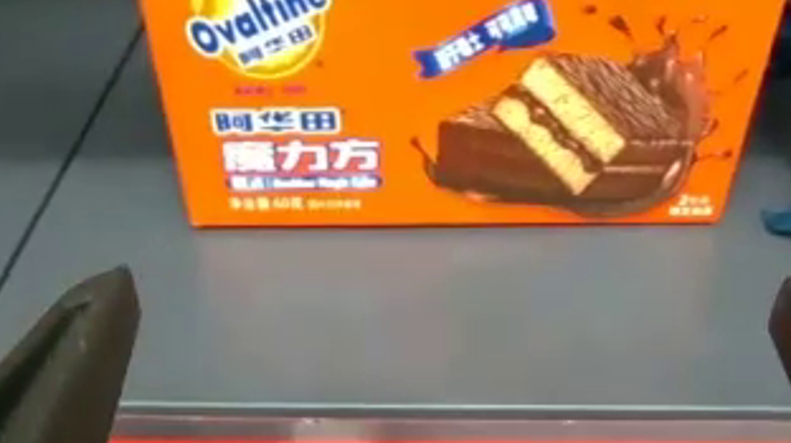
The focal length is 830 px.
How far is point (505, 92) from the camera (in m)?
0.249
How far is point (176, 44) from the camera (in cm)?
23.7
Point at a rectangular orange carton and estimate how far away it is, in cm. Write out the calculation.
Position in the image: (465, 41)
Edges: (150, 46), (769, 46)
Span in the image = 769 - 150 = 619 px
Actual span ≈ 17.7 cm
Depth = focal length · actual span / span in the image = 830 · 17.7 / 619 = 23.7 cm
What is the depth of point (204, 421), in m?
0.220
